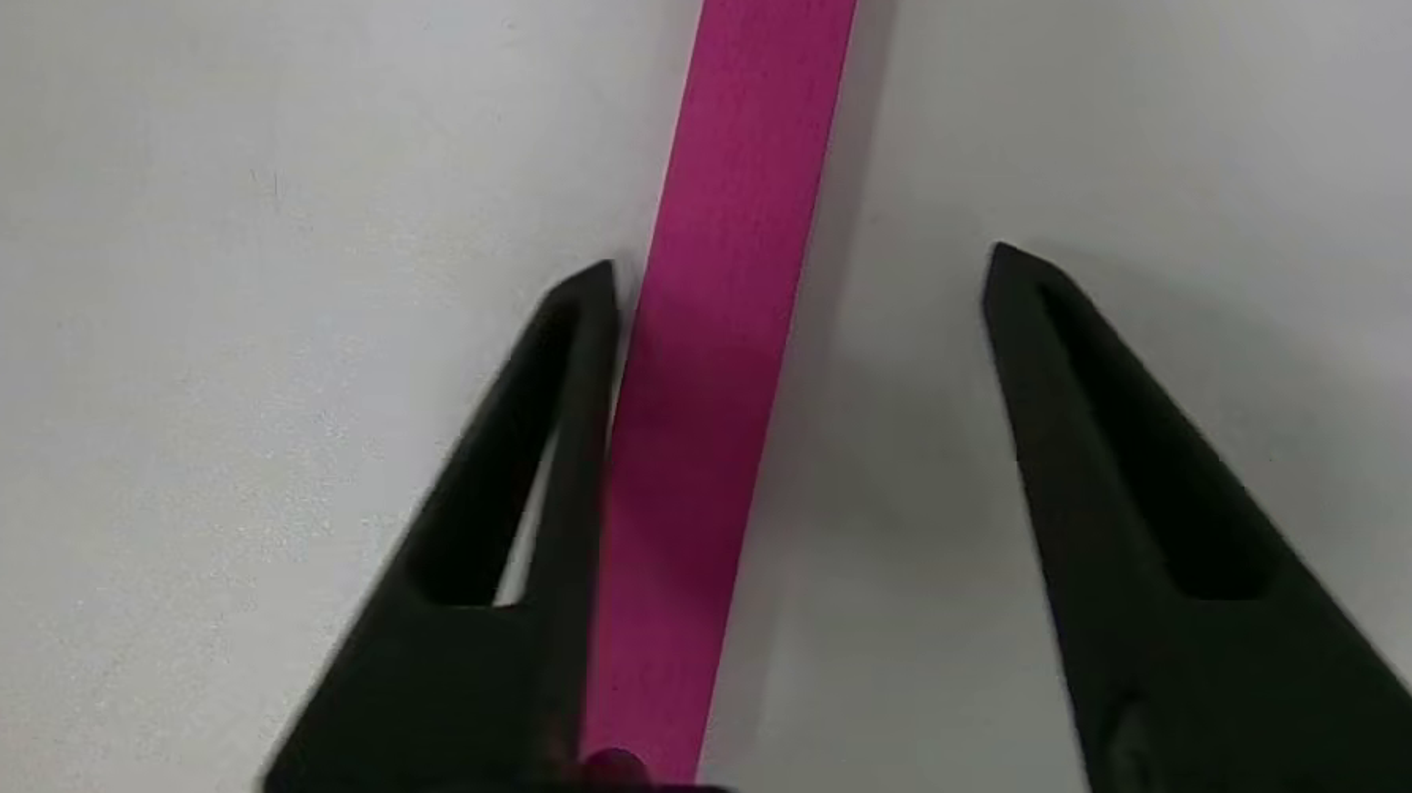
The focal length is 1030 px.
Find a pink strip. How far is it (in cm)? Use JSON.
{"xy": [717, 300], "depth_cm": 12.3}
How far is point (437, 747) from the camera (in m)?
0.08
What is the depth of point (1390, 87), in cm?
12.7
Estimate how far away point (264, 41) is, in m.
0.14
